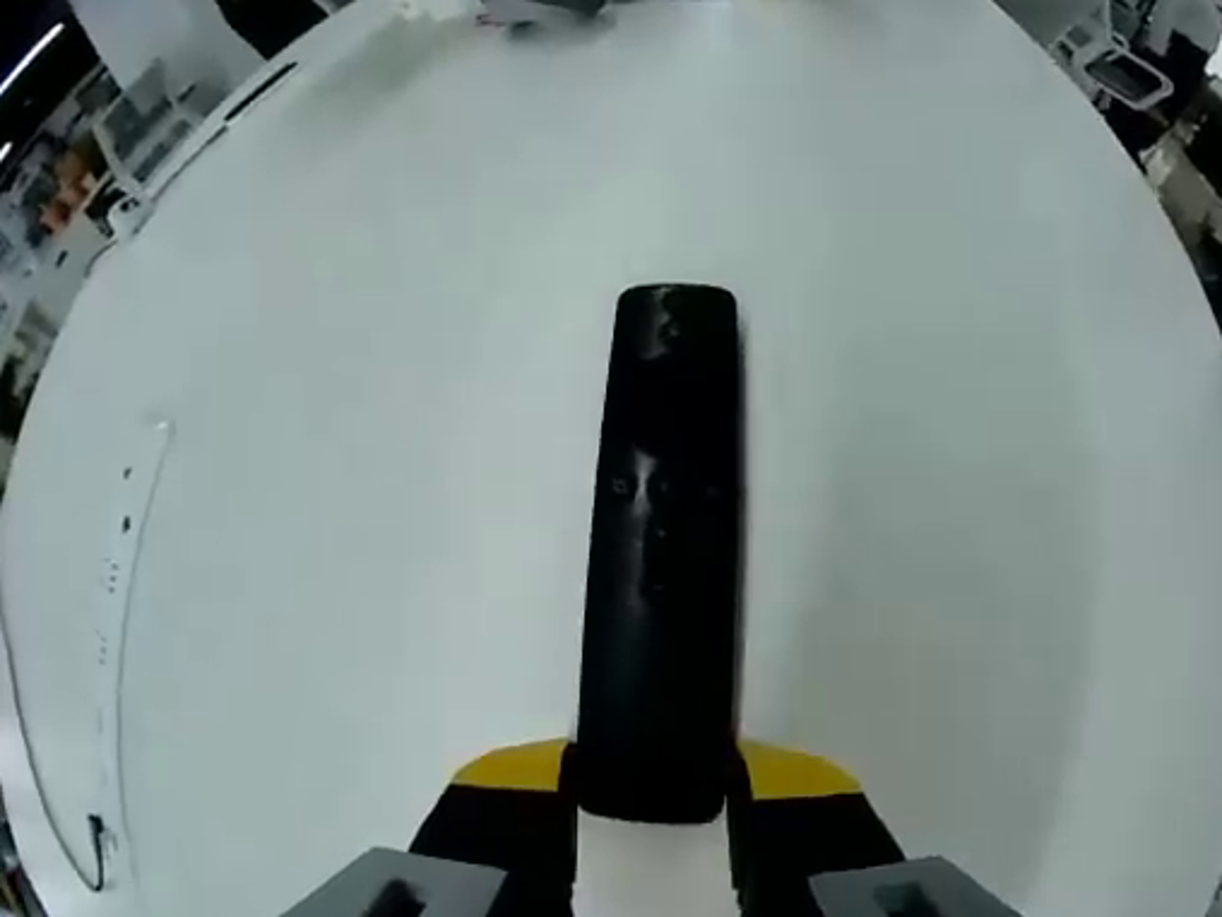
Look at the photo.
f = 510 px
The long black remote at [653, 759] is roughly 0.036 m across.
